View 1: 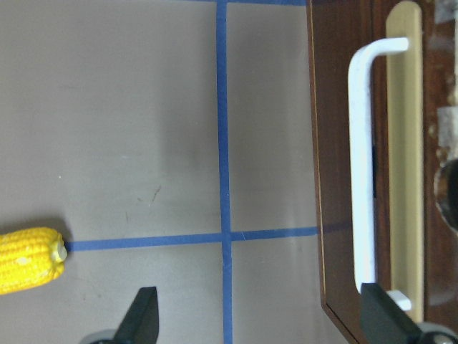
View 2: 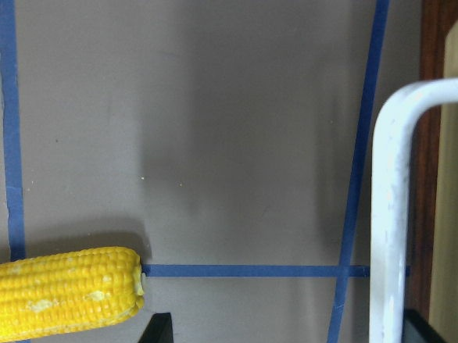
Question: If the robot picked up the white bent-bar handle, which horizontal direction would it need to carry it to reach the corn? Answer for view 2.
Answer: Left

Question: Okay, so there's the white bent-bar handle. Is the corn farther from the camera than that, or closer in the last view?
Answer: Farther

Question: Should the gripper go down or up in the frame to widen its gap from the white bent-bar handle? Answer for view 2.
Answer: Down

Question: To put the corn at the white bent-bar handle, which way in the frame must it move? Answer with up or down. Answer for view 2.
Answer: Up

